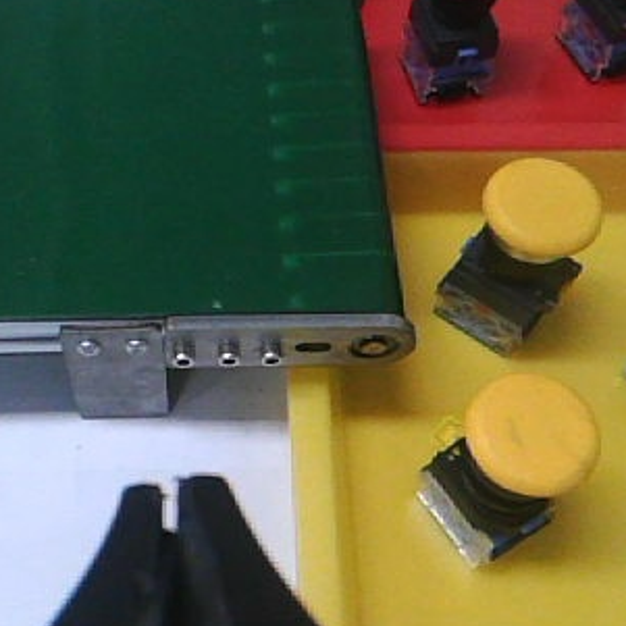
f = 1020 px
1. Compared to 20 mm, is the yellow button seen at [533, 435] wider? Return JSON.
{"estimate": true}
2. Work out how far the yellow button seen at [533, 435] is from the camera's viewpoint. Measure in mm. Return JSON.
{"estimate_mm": 297}
